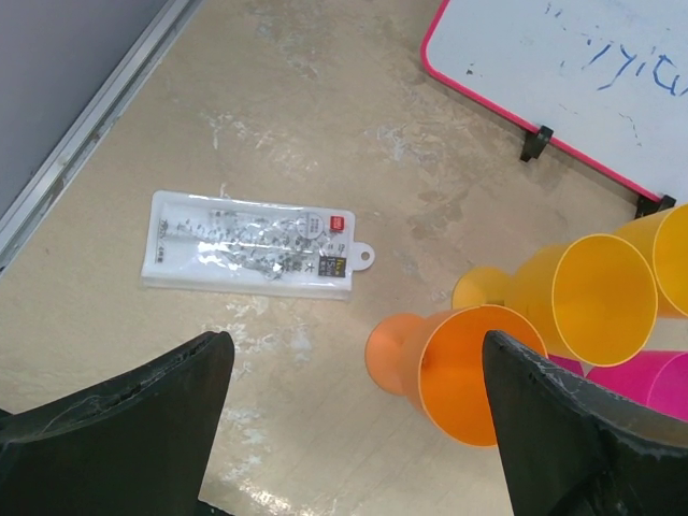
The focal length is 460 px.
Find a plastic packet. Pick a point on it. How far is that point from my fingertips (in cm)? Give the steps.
Where the fingertips would meet: pixel (355, 340), depth: about 14.8 cm
Plastic packet: pixel (229, 246), depth: about 39.8 cm
Ahead = object depth - fingertip depth = 39.8 - 14.8 = 25.0 cm
Right of the fingertips: about -12.2 cm
Down from the fingertips: about -3.8 cm
Total distance = sqrt(ahead^2 + right^2 + down^2) = sqrt(25.0^2 + (-12.2)^2 + (-3.8)^2) = 28.1 cm
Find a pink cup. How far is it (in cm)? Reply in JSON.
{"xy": [682, 382], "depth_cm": 34.2}
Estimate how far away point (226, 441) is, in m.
0.383
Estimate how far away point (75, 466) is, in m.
0.071
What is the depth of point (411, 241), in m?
0.442
